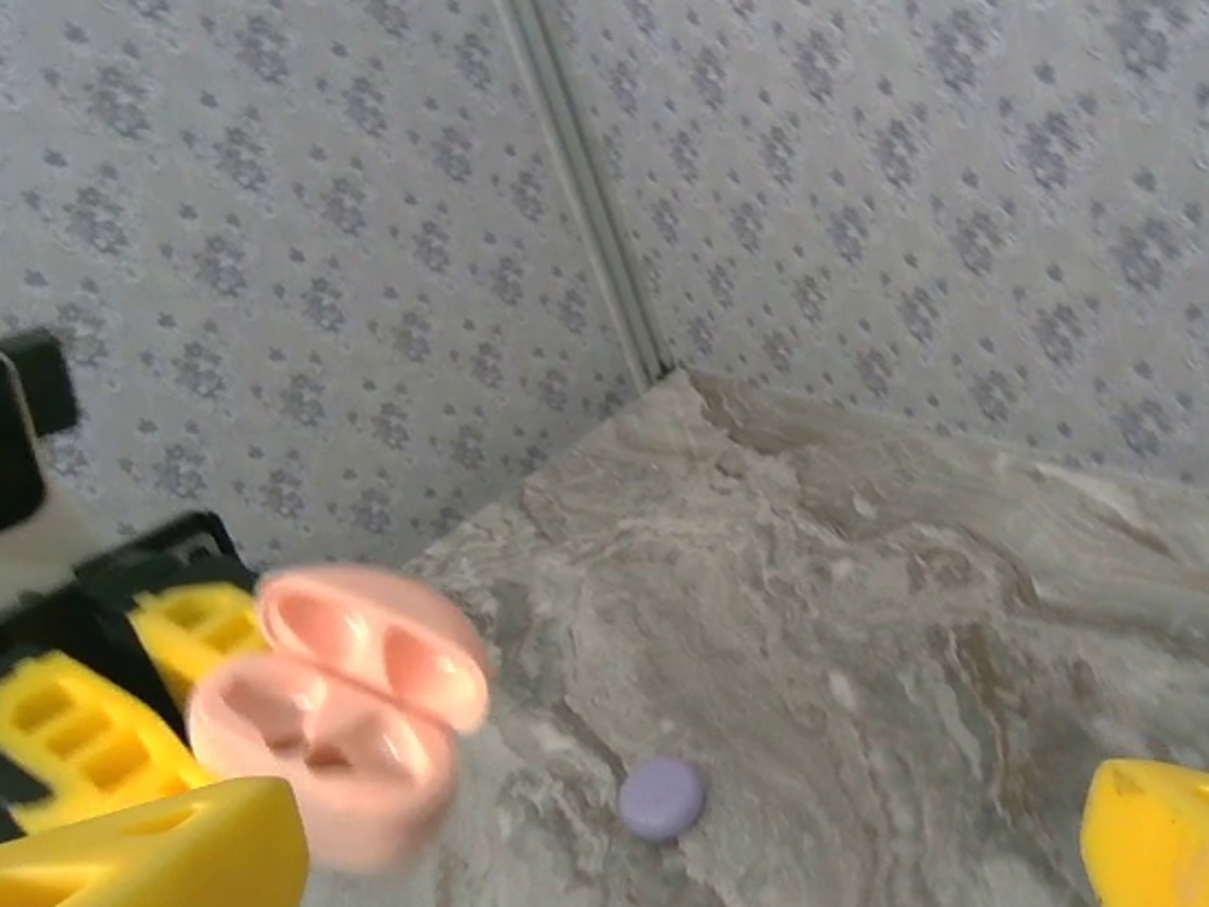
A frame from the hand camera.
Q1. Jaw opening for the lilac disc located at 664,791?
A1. about 5.0 centimeters

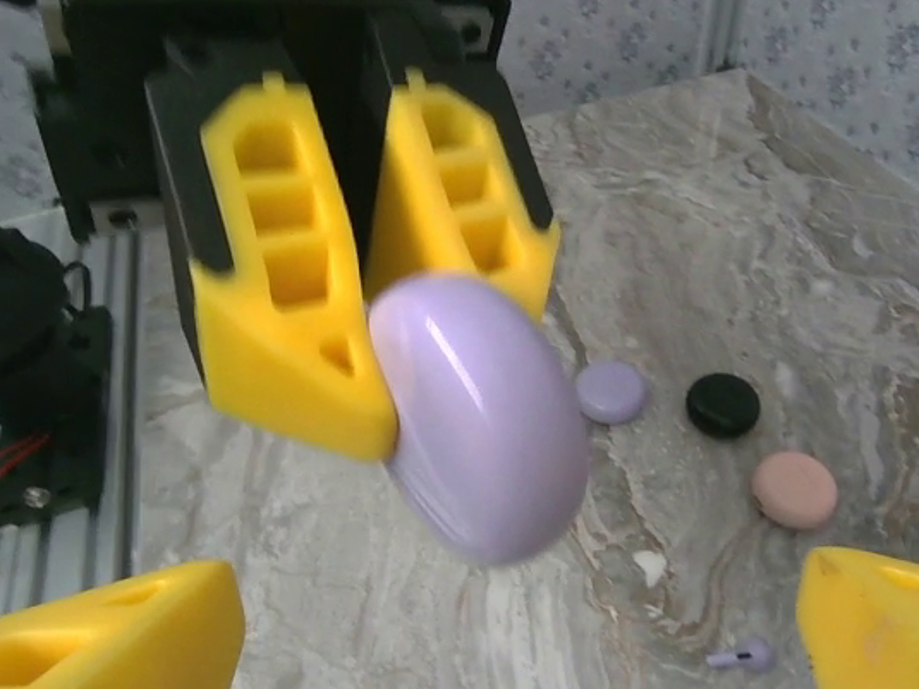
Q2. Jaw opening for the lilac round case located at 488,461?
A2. about 2.4 centimeters

